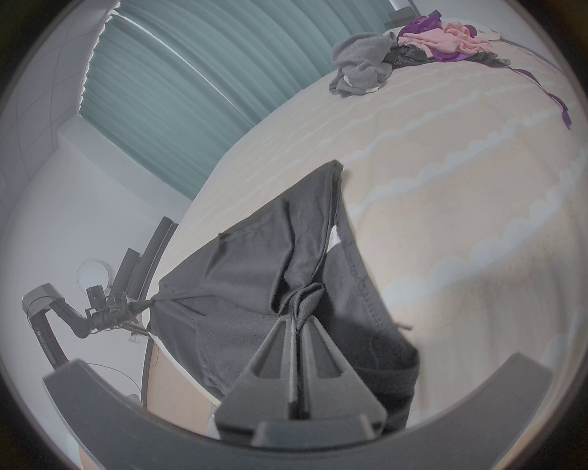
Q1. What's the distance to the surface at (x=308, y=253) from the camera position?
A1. 0.122 m

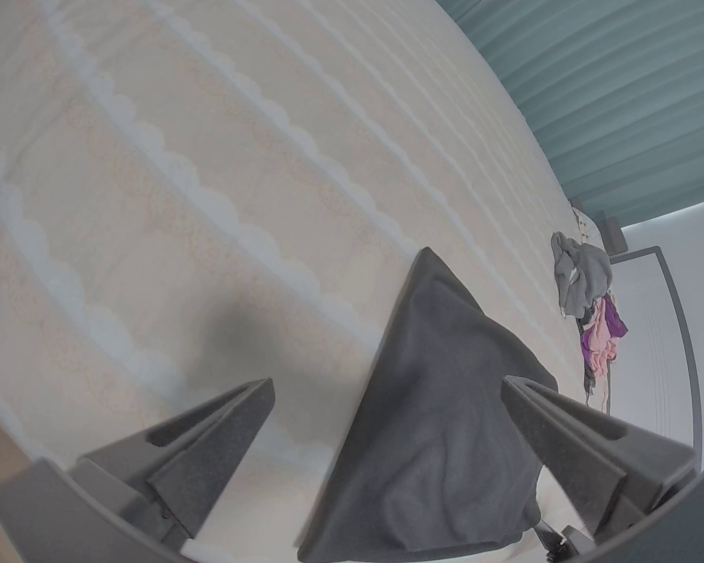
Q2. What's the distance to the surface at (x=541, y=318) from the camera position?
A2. 0.331 m

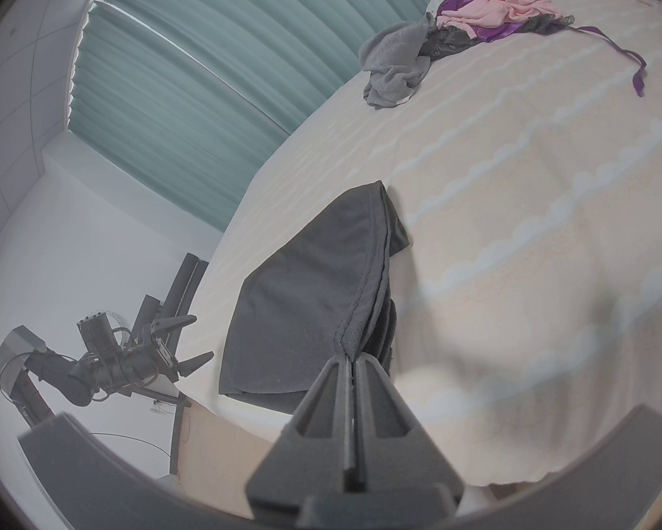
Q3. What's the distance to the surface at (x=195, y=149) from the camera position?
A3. 1.606 m

